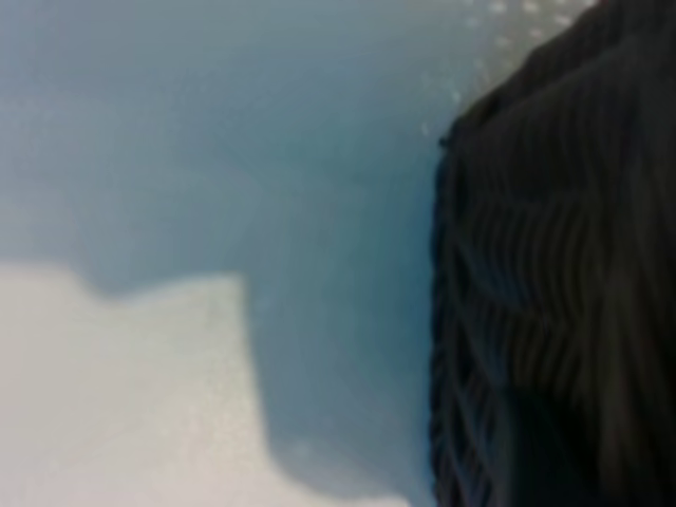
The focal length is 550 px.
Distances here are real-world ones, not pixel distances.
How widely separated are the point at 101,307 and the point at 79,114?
0.133ft

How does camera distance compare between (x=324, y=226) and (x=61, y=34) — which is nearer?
(x=61, y=34)

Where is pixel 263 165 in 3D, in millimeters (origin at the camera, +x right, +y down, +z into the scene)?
(-18, -17, 124)

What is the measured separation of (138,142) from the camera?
0.367ft

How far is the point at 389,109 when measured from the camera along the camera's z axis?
13.4cm

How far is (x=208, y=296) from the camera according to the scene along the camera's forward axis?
0.128 m

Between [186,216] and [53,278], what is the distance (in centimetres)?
2.9

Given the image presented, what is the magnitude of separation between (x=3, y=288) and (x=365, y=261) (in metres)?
0.081

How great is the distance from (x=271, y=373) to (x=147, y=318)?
0.035 metres

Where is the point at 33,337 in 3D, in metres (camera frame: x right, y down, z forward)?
(-0.065, 0.020, 0.114)

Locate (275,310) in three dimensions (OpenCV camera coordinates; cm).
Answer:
(-1.7, 1.8, 13.6)

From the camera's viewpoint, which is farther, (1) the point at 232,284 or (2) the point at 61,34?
(1) the point at 232,284

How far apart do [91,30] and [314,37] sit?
4.5 cm

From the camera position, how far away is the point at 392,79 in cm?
13.2

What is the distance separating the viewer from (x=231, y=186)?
0.122 meters

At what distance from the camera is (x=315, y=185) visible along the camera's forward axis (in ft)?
0.428

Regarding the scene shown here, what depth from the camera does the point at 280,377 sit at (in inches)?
5.58

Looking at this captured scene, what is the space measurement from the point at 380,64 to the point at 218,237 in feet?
0.182

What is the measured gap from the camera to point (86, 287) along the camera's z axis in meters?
0.115

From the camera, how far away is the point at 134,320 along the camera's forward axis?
0.402 ft
